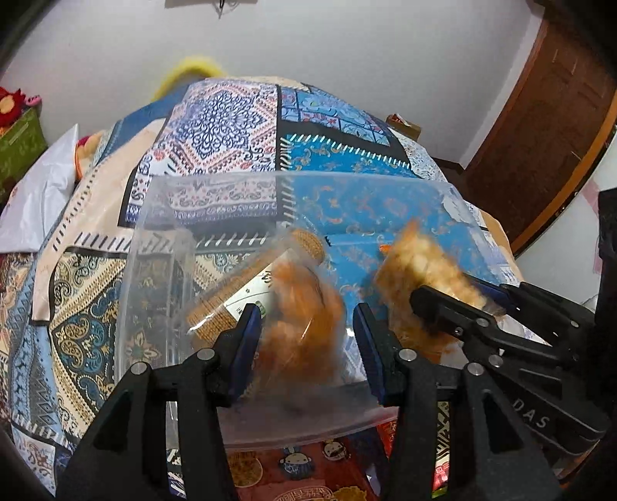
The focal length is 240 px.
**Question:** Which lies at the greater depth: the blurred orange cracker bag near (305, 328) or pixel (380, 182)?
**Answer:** pixel (380, 182)

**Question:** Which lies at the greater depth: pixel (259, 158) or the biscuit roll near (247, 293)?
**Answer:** pixel (259, 158)

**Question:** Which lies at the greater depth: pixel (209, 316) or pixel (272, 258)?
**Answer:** pixel (272, 258)

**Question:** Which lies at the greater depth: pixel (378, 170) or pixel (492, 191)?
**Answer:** pixel (492, 191)

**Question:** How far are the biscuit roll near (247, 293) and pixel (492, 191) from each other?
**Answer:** 210.5 centimetres

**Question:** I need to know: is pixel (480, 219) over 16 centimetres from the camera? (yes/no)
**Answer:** yes

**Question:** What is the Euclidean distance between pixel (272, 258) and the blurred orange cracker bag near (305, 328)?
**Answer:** 5.3 centimetres

